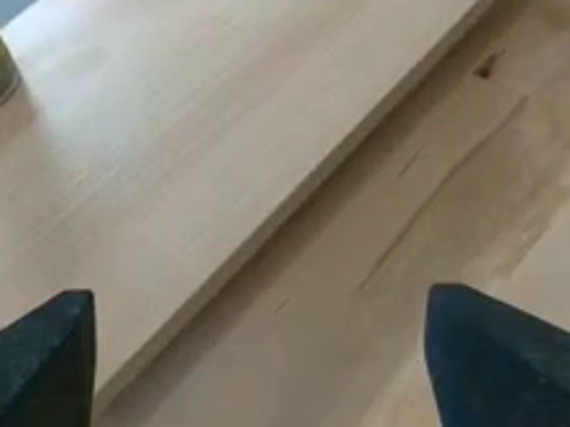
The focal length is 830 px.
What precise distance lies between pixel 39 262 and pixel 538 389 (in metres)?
0.270

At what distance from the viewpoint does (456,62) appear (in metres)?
0.424

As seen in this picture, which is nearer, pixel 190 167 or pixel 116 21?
pixel 190 167

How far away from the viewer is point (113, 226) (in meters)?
0.330

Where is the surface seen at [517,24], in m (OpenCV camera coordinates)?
(0.116, -0.096, 0.435)

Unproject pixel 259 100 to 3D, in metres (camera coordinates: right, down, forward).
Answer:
(-0.012, -0.049, 0.363)

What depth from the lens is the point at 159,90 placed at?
0.375m

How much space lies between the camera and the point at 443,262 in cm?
35.6

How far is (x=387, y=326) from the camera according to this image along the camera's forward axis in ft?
1.120

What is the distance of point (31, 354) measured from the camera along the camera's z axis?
81 millimetres

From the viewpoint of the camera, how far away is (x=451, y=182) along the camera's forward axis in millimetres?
380

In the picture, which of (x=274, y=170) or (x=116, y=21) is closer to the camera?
(x=274, y=170)

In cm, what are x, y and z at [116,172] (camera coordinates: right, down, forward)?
(-7.2, -1.8, 34.7)

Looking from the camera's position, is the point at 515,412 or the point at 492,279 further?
the point at 492,279

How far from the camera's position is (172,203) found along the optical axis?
334 mm

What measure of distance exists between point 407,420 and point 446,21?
0.575ft

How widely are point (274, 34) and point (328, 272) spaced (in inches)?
4.52

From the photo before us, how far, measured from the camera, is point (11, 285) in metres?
0.318

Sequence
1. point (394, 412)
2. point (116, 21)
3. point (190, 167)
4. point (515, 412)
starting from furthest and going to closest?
point (116, 21), point (190, 167), point (394, 412), point (515, 412)

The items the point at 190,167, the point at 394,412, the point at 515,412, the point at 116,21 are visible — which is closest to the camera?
the point at 515,412

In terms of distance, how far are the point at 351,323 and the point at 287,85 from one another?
0.348 feet

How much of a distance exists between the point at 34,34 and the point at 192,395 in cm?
20.4

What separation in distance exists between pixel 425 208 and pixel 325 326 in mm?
72
